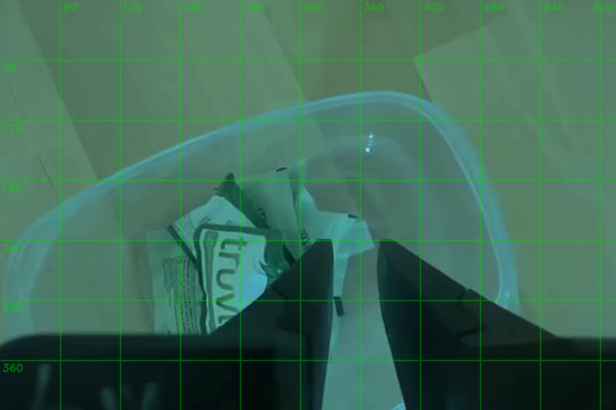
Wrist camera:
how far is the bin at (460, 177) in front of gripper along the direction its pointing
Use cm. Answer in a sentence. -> In the pointing direction, the distance still to close between the jaws and the bin at (460, 177) is 5.6 cm.
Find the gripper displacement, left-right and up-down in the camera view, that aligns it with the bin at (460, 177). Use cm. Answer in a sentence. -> To aim the arm at the bin at (460, 177), jog it 4.8 cm right and 0.9 cm up.
